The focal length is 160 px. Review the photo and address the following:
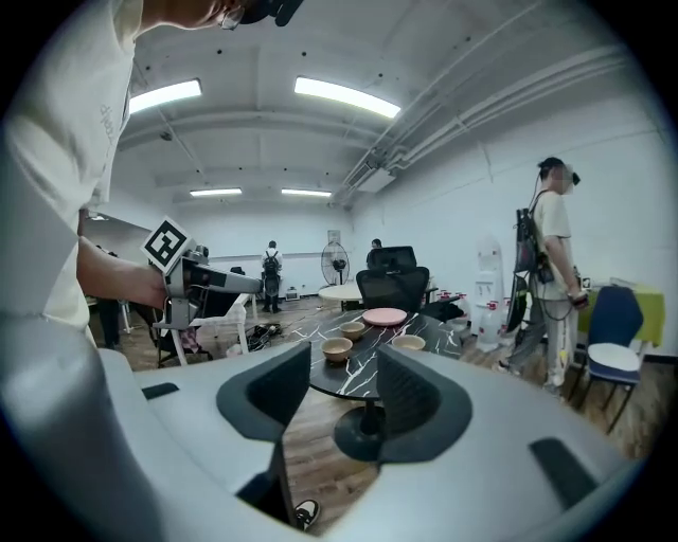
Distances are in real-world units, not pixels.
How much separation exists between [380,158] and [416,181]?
2.811 feet

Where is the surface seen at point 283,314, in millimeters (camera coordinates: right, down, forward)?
(-1268, 1032, 3398)

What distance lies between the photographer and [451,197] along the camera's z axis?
2123 mm

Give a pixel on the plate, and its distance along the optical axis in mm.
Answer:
(384,317), 906 mm

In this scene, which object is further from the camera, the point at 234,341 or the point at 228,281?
the point at 234,341

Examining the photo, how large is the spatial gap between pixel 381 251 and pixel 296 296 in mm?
4284

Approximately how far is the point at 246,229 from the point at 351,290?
4132mm

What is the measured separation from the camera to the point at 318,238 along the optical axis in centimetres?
517.7

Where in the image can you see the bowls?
(337, 348)

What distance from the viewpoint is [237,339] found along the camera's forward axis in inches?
80.77

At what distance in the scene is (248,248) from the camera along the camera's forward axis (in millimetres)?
4403

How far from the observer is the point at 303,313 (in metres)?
3.440

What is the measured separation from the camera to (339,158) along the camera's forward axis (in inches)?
126.70

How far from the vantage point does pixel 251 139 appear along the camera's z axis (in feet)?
7.497

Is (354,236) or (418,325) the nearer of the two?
(418,325)

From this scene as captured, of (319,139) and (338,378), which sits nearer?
(338,378)

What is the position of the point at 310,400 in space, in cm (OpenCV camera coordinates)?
(-22.8, 103.3, 103.6)

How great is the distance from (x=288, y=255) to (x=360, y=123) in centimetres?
392.7

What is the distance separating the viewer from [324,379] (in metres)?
0.420
